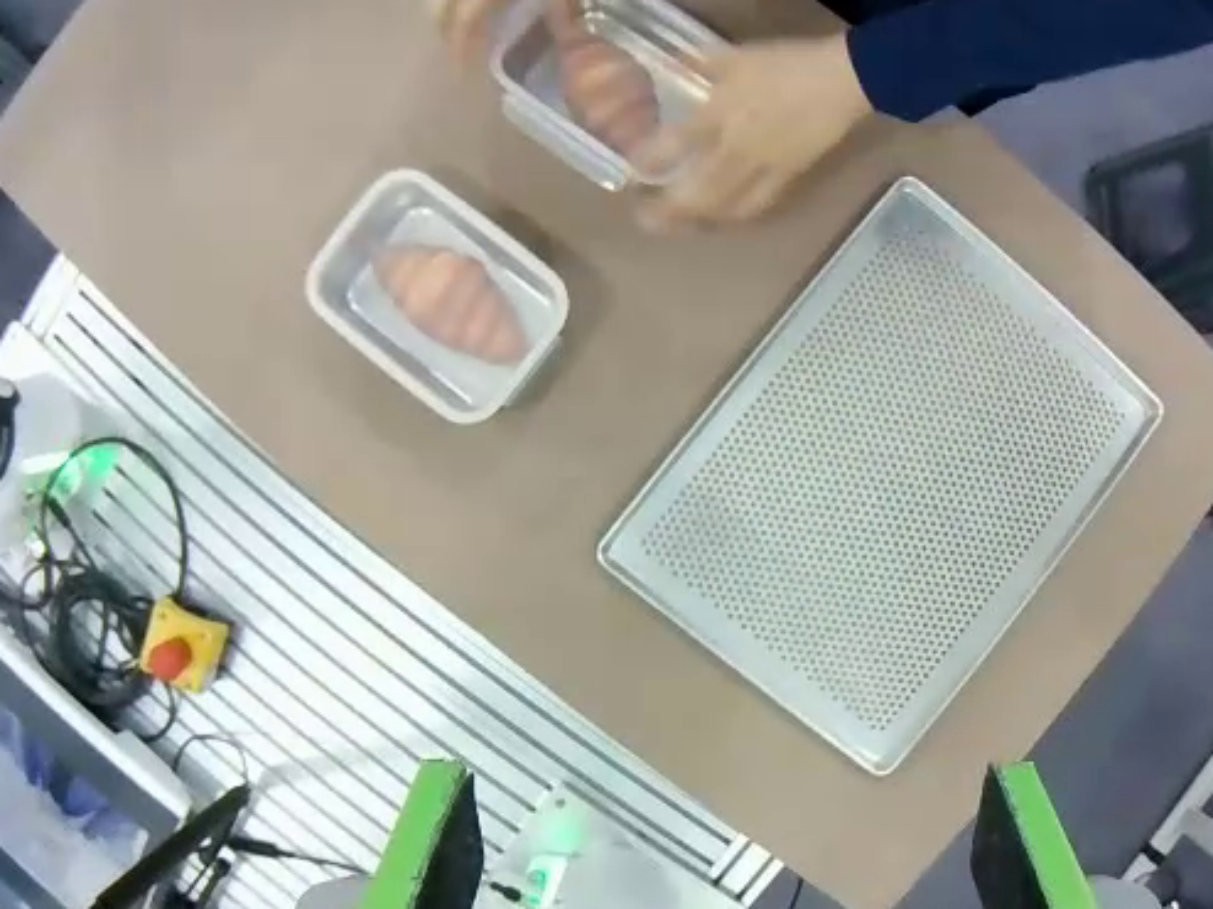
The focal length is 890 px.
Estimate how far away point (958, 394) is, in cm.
70.9
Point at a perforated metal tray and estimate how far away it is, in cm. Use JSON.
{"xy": [860, 514], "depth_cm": 71.2}
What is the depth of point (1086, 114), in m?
1.578
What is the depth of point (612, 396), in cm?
69.6
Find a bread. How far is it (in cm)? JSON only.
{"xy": [445, 293], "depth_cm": 64.7}
